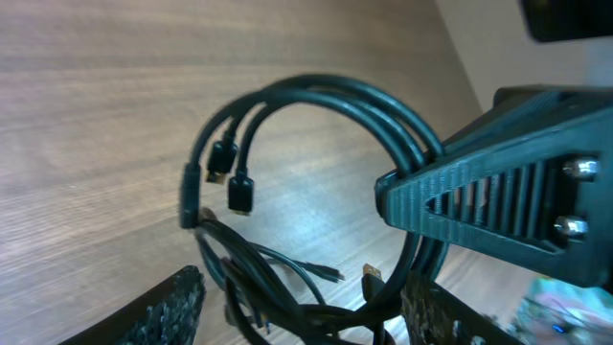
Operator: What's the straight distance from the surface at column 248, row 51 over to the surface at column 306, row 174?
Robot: Approximately 175 millimetres.
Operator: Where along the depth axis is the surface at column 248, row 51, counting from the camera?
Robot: Approximately 397 millimetres.
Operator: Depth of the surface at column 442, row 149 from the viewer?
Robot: Approximately 117 millimetres.
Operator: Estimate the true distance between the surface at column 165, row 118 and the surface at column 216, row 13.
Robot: Approximately 165 millimetres.
